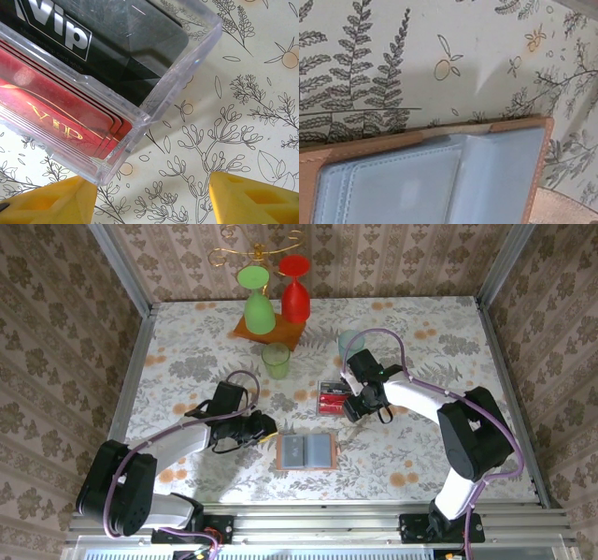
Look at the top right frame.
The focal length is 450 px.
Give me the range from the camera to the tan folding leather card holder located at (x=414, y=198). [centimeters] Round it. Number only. 16
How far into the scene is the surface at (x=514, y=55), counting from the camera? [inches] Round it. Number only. 8
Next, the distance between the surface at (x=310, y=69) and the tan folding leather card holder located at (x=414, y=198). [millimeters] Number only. 62
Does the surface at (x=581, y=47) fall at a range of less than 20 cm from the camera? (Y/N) N
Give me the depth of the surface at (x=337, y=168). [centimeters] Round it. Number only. 13
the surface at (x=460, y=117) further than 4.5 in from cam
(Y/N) Y
